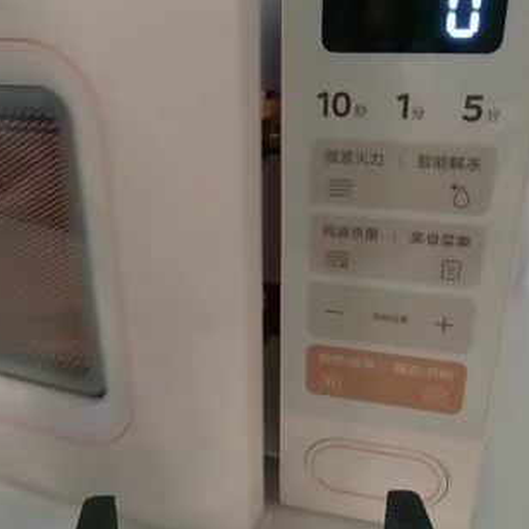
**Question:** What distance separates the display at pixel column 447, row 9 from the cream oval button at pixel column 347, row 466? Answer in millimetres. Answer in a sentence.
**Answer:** That's roughly 177mm.

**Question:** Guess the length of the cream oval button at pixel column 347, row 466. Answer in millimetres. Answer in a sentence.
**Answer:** That's around 57mm.

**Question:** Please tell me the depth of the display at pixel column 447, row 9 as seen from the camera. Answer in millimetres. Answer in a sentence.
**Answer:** It's 196mm away.

